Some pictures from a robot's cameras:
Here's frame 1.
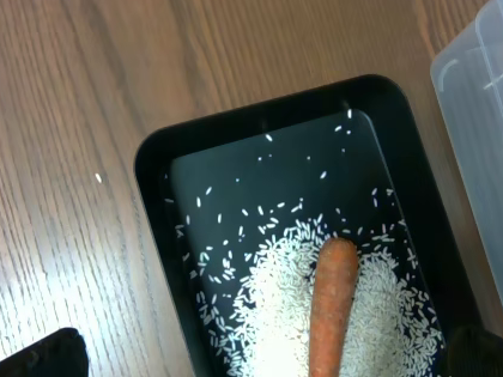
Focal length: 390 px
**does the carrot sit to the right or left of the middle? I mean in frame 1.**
Right.

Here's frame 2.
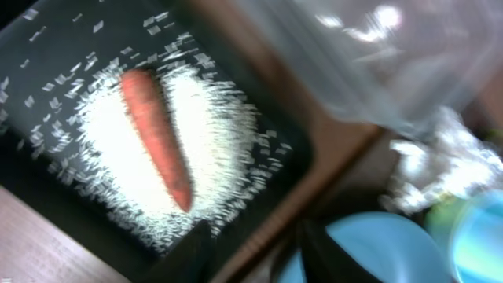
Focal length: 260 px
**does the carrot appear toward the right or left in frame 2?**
Left.

